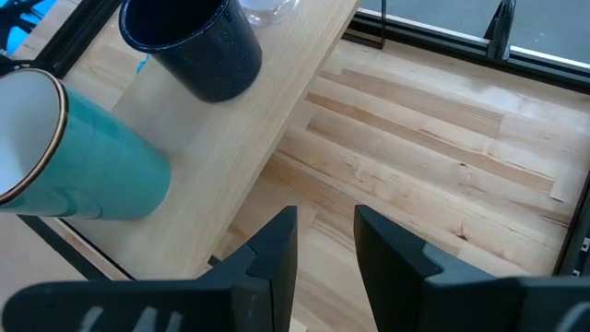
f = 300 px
Q1. In the wrist view, how should the gripper be shifted to sit in line with the black speckled mug near x=195, y=32?
A1. left: 3.4 in, up: 2.8 in

Q2. In this image, how far are the gripper's fingertips from the thin gold-edged lip near x=17, y=189?
A2. approx. 7.7 in

Q3. In this picture, the teal mug near x=83, y=171 is left of the gripper or right?
A3. left

